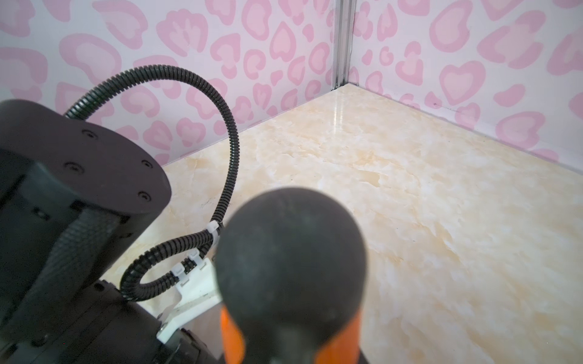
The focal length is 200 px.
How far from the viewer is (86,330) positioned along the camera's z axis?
0.105m

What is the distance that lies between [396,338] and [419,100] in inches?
18.04

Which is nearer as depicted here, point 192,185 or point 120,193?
point 120,193

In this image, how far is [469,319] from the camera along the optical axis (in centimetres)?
19.1

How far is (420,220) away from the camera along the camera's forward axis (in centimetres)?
26.4

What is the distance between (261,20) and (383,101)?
0.316m

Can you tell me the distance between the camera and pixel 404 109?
443 mm

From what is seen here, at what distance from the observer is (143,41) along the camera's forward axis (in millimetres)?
349

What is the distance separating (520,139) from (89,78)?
736mm

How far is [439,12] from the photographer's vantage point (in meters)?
0.371

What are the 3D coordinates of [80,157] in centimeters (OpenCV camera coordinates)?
(-8.7, -1.0, 8.4)

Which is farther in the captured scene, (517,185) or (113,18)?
(113,18)

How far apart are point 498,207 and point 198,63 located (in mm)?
542

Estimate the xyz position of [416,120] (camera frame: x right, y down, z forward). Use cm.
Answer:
(25.7, -12.0, 41.3)

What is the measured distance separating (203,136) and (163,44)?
181mm

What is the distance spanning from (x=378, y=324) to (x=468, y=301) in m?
0.093

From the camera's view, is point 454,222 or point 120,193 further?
point 454,222

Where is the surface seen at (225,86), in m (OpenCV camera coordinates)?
(-0.146, -0.205, 0.461)

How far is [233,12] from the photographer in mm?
397

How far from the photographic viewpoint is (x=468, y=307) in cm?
19.7

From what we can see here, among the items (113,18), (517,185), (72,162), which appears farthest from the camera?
(113,18)

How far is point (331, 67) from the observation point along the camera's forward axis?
0.590 metres

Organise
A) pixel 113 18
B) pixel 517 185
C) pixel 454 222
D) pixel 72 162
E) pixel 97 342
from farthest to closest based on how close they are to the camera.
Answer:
pixel 113 18 > pixel 517 185 > pixel 454 222 > pixel 97 342 > pixel 72 162
